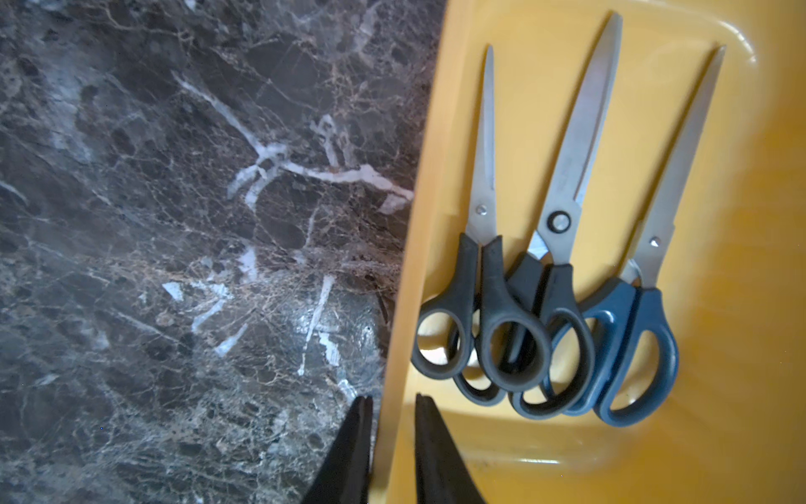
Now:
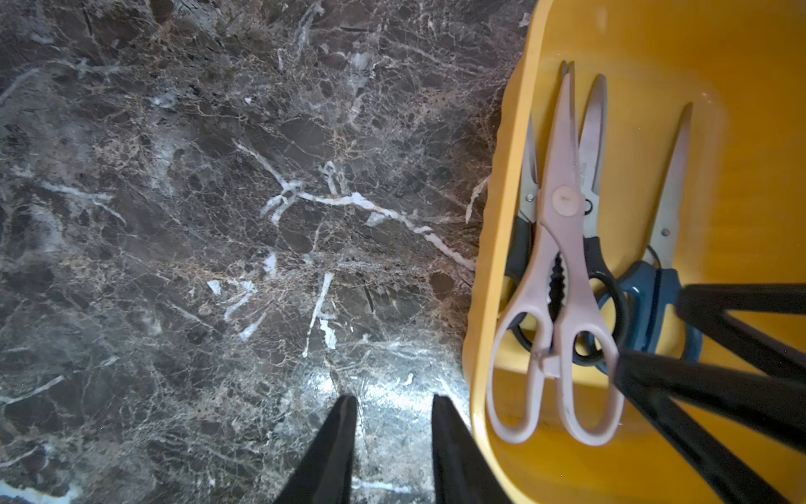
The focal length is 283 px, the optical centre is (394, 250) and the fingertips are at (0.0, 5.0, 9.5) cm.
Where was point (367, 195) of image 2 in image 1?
[382, 168]
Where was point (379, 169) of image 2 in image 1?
[400, 130]
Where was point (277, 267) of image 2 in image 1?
[258, 266]
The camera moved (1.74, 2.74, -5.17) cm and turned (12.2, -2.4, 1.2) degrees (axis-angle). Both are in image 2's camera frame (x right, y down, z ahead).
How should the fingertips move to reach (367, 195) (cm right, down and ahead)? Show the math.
Same point in image 1: (382, 168)
Lens distortion: small
With the camera's turn undone = (382, 168) rotated by (-12.2, 2.4, -1.2) degrees = (393, 231)
Disparity in y = 231 - 195 = 36 px
Pixels from centre = 231 - 250 = -19 px
Depth = (focal length · move down - pixels from centre · move ahead) / disparity = (283 · 2.74 - (-19) · (-5.17)) / 36 = (775.42 - 98.23) / 36 = 677.19 / 36 = 18.8 cm
Right of the camera ≈ -1.8 cm
Down from the camera ≈ -3.5 cm
Offset = (right, down, depth) - fingertips = (-1.8, -3.5, 18.8) - (0.0, 5.0, 9.5) = (-1.8, -8.5, 9.3) cm
Between the fingers? no
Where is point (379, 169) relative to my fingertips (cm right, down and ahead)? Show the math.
Same point in image 1: (400, 130)
Lens distortion: small
With the camera's turn undone = (400, 130) rotated by (-12.2, 2.4, -1.2) degrees = (409, 196)
Disparity in x = 409 - 379 = 30 px
Pixels from centre = 409 - 394 = 15 px
Depth = (focal length · move right - pixels from centre · move ahead) / disparity = (283 · 1.74 - 15 · (-5.17)) / 30 = (492.42 - (-77.55)) / 30 = 569.97 / 30 = 19.0 cm
Right of the camera ≈ -1.0 cm
Down from the camera ≈ -5.1 cm
Offset = (right, down, depth) - fingertips = (-1.0, -5.1, 19.0) - (0.0, 5.0, 9.5) = (-1.0, -10.1, 9.5) cm
Between the fingers? no
